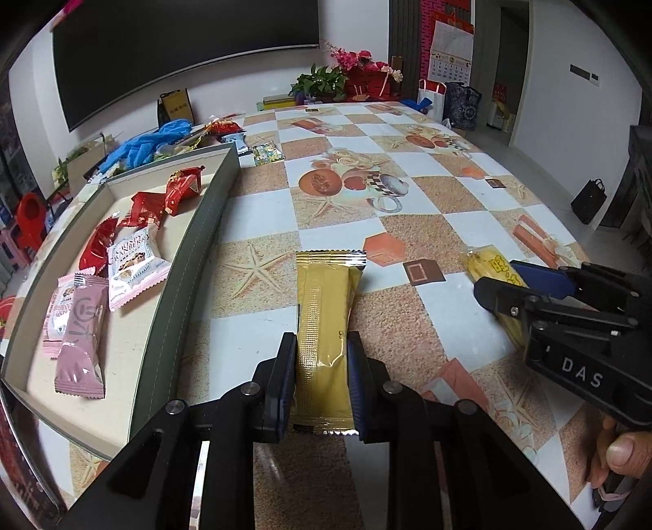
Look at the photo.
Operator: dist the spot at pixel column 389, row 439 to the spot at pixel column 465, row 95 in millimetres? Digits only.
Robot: 1807
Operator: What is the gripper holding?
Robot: A gold foil packet
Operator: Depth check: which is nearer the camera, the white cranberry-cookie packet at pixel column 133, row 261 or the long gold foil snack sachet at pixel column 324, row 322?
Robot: long gold foil snack sachet
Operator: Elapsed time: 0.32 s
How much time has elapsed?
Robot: 0.32 s
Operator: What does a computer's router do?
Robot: It passes data between networks, such as a home network and the internet.
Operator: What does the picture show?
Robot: A gripper holds a shiny wrapped snack over a patterned tablecloth, with a tray of other wrapped snacks to the left and a second, hand-held gripper to the right.
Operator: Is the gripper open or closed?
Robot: Partly open, around an object
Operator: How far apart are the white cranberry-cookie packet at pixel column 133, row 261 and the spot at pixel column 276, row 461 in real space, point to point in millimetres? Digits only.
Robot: 156
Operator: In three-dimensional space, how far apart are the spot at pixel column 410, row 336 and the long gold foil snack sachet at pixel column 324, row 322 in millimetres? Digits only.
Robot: 50
